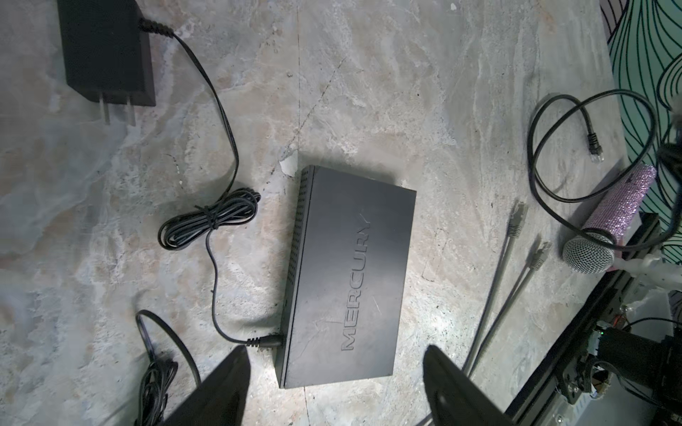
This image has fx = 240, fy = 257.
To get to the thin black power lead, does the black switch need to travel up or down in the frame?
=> up
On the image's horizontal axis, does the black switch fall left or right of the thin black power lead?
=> right
